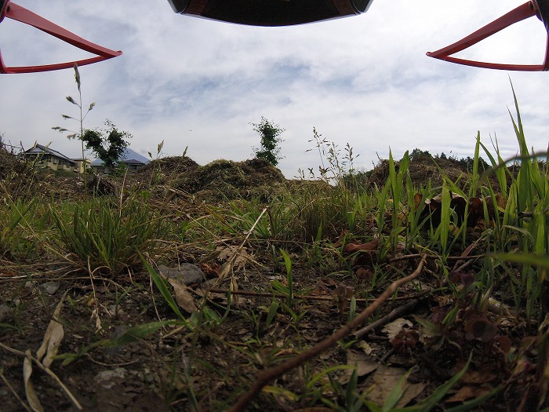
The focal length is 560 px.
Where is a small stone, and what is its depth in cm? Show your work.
Pixel: (184, 273)
Endpoints: (158, 269), (205, 276)
Size in the image = sqrt((205 - 158)^2 + (276 - 269)^2) = 48 px
True size: about 6.5 cm
Distance from the camera = focal length * true size / size in the image = 560 * 6.5 / 48 = 75.8 cm
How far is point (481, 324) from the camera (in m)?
0.542
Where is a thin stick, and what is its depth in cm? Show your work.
Pixel: (307, 296)
Endpoints: (205, 291), (427, 293)
Size in the image = sqrt((427 - 205)^2 + (293 - 291)^2) = 222 px
True size: about 26.6 cm
Distance from the camera = focal length * true size / size in the image = 560 * 26.6 / 222 = 67.1 cm
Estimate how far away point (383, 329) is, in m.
0.639
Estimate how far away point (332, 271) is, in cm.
82.5
